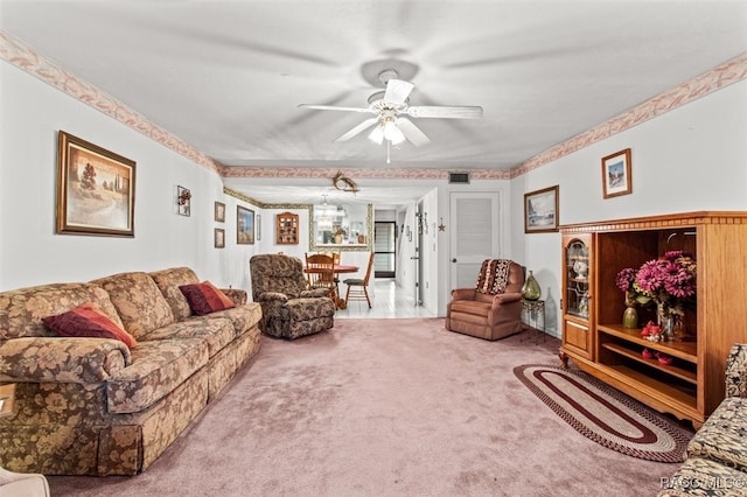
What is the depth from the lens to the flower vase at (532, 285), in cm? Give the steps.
Edges: (532, 270), (532, 301)
Physical size across the view ~ 38.2 cm
Size in the image = 301 - 270 = 31 px
Focal length ~ 340 px
Distance = focal length * physical size / size in the image = 340 * 38.2 / 31 = 419.0 cm
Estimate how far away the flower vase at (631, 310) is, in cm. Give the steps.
Edges: (630, 293), (630, 329)
Physical size across the view ~ 29.3 cm
Size in the image = 329 - 293 = 36 px
Distance = focal length * physical size / size in the image = 340 * 29.3 / 36 = 276.7 cm
